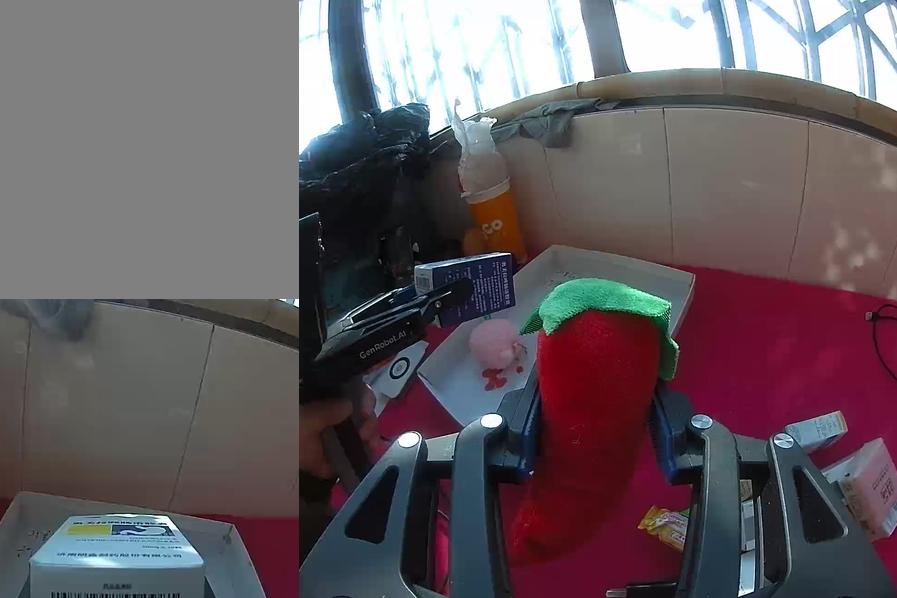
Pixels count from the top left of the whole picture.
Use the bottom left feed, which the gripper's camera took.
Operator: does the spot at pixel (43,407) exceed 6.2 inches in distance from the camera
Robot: Yes
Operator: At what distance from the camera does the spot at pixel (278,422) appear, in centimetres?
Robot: 43.7 centimetres
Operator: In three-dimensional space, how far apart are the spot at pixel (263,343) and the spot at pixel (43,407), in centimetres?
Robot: 27.2 centimetres
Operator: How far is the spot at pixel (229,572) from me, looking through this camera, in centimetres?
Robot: 35.4 centimetres
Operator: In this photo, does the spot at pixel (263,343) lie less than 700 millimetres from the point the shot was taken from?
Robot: Yes
